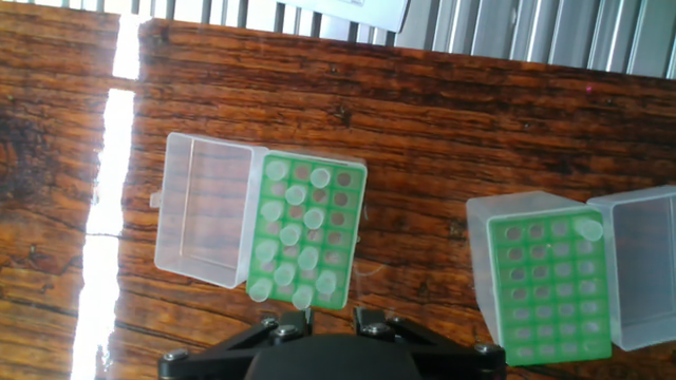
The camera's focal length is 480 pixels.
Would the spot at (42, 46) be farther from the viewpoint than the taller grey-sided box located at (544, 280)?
Yes
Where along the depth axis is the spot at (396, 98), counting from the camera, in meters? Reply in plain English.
The spot at (396, 98) is at a depth of 0.51 m.
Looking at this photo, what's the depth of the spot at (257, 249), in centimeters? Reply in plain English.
Seen from the camera, the spot at (257, 249) lies at a depth of 40 cm.
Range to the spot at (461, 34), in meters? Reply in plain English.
From the lens, the spot at (461, 34) is about 0.50 m away.
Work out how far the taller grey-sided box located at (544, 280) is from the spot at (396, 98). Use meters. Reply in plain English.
The direct distance between the taller grey-sided box located at (544, 280) and the spot at (396, 98) works out to 0.23 m.
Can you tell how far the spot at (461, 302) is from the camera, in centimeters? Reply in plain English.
From where the picture was taken, the spot at (461, 302) is about 53 cm away.
